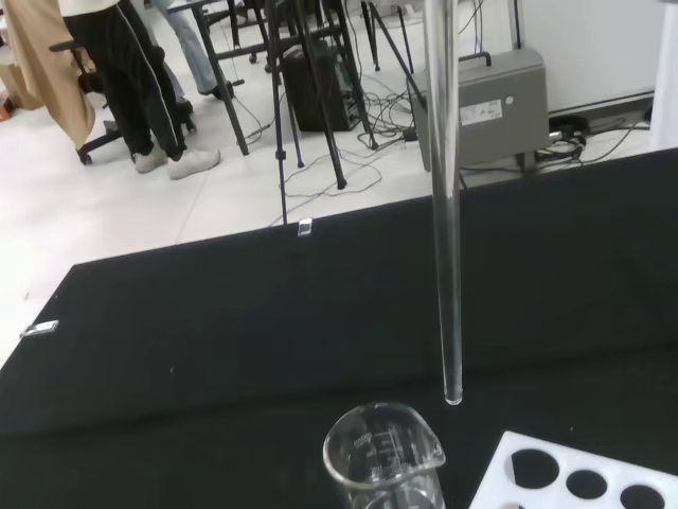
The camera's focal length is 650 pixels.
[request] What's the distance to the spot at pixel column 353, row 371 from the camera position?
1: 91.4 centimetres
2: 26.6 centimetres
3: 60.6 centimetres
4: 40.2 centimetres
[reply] 3: 60.6 centimetres
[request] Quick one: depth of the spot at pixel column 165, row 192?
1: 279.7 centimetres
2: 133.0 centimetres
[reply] 1: 279.7 centimetres
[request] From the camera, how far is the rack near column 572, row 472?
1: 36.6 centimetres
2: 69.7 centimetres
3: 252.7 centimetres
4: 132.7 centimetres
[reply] 1: 36.6 centimetres
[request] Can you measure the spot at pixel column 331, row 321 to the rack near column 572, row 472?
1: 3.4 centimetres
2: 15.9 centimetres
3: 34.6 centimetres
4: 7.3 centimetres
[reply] 3: 34.6 centimetres
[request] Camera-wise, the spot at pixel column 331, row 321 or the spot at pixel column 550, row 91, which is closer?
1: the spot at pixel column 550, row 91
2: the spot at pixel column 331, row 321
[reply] 2: the spot at pixel column 331, row 321
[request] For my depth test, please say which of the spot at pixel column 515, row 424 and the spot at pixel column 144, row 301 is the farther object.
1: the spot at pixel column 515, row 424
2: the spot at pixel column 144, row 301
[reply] 2: the spot at pixel column 144, row 301
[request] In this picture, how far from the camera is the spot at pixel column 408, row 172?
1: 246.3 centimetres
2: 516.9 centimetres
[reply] 1: 246.3 centimetres
